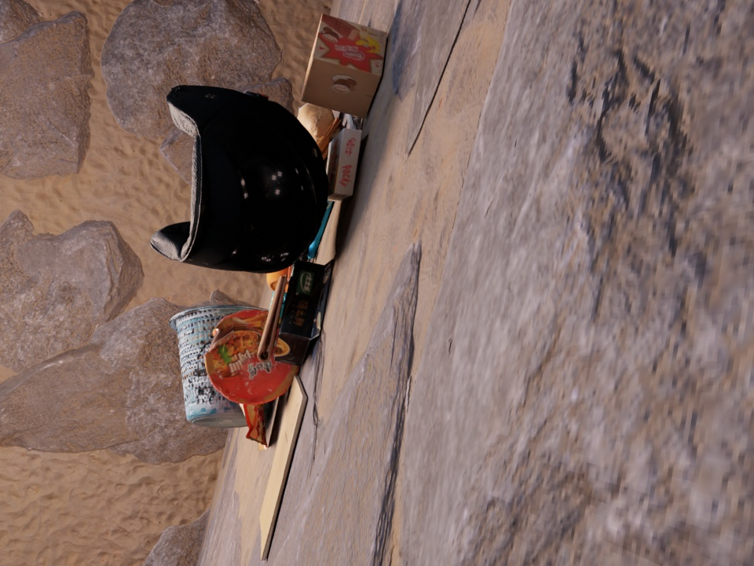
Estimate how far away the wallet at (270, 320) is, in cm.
96.9
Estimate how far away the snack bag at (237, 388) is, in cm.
119.0
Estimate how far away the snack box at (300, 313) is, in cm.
97.3
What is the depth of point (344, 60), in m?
0.923
